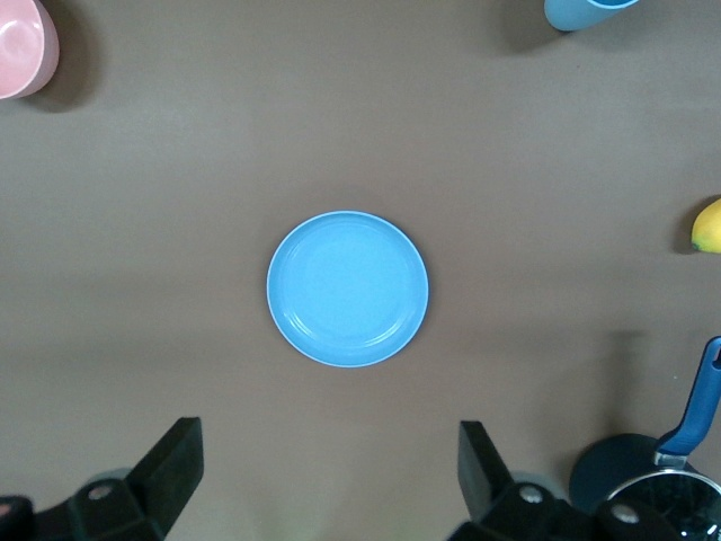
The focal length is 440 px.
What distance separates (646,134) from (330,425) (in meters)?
0.54

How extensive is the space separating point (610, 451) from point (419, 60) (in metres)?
0.55

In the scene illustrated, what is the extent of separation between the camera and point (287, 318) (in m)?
0.56

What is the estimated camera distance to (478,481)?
122 mm

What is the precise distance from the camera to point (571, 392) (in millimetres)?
581

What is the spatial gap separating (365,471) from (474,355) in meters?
0.23

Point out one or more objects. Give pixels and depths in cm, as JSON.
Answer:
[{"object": "blue plate", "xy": [347, 289], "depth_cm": 55.5}]

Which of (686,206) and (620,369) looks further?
(620,369)

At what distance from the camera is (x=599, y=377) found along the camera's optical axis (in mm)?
575

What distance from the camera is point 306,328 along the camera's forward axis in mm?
565

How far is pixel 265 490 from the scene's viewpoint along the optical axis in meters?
0.64

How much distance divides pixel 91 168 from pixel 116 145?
4.4 centimetres

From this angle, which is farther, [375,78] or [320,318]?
[320,318]

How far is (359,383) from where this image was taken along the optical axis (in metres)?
0.59

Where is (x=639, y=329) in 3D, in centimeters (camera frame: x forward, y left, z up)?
(55.8, -35.6, -7.4)

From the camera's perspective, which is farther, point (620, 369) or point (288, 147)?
point (620, 369)

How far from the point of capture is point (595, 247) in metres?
0.54

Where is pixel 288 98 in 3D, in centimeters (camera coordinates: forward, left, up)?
(51.3, 8.8, 20.5)
